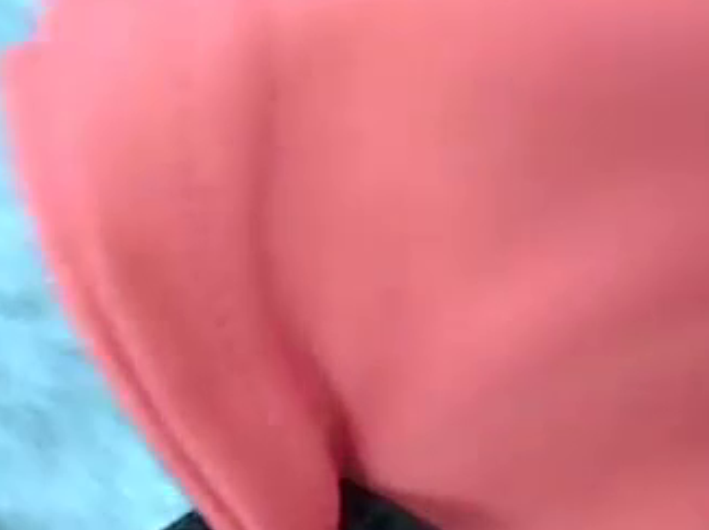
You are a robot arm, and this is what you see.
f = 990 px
**Straight-line distance, the surface at <561, 199> to the surface at <673, 454>? Use a full sentence.**
Measured point to point, the surface at <561, 199> and the surface at <673, 454> are 3.6 cm apart.

**What's the depth to the surface at <131, 424>? Use a full sentence.**
From the look of it, the surface at <131, 424> is 11.3 cm from the camera.

**What is the distance between the camera and the surface at <655, 147>? Use a full sentence.**
The distance between the lens and the surface at <655, 147> is 9.7 cm.

**Find the distance between the surface at <217, 182> and the camera. Tell me briefly.**
The surface at <217, 182> sits 9.7 cm from the camera.

